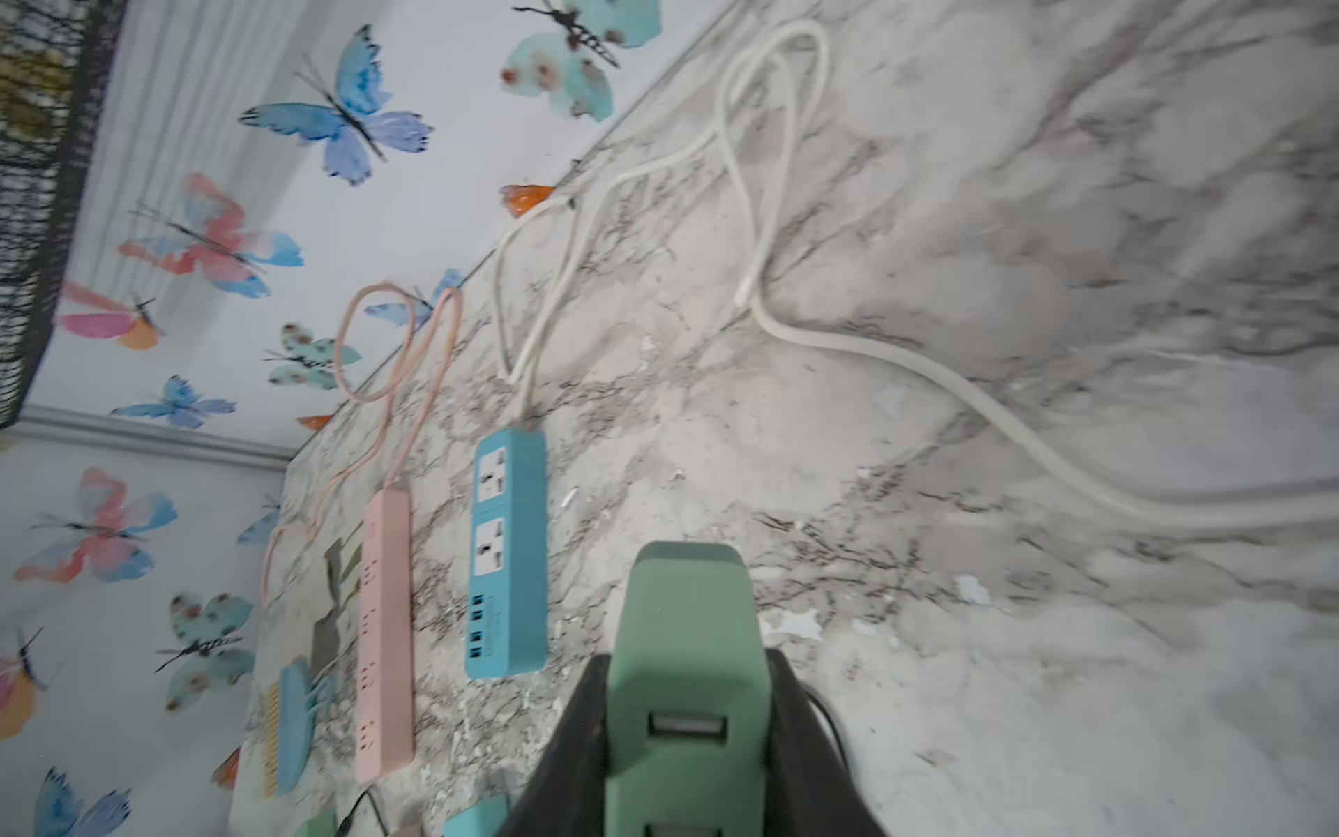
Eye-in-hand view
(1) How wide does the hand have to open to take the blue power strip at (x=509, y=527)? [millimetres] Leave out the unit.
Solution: 56
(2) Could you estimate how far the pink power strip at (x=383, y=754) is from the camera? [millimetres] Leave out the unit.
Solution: 363
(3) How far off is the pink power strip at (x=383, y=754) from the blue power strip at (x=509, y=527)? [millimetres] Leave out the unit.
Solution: 210
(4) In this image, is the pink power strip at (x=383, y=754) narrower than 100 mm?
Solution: yes
